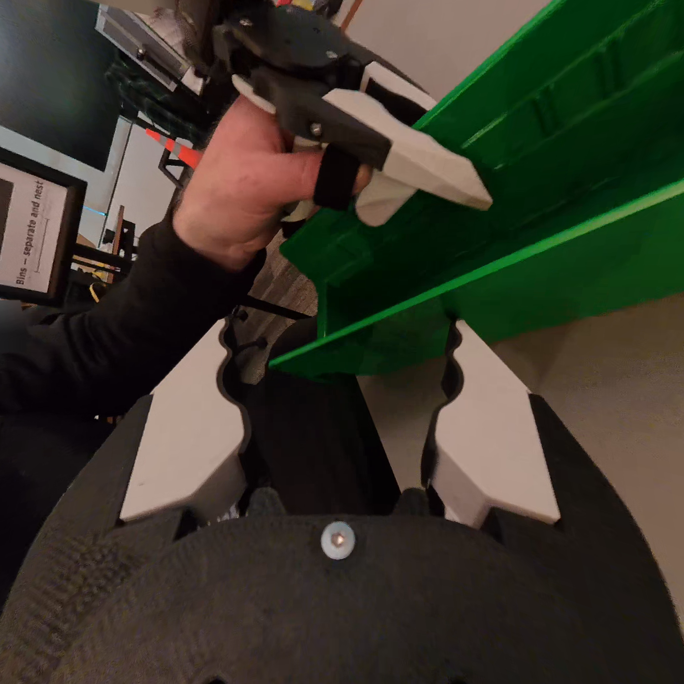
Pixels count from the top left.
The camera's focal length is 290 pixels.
> what depth is the spot at pixel column 256, row 356 at
[inches] Tell me briefly.
It's about 72.4 inches away.
> how far the spot at pixel column 348, row 393 from the spot at pixel column 35, row 132
[inches] Tell me briefly.
They're about 158.3 inches apart.
> Is the spot at pixel column 352, row 187 more than 3 inches from where the picture was taken?
yep
> What distance is the spot at pixel column 120, row 314 from the camera at? [inches] Tell me briefly.
11.3 inches.
> What distance separates the spot at pixel column 348, row 393 from the camera? [inches] Tell me briefly.
Somewhere near 11.9 inches.
> Tell me how far into the scene the spot at pixel column 56, row 222 sits, measured from the camera. [inches] Tell me briefly.
Around 20.7 inches.
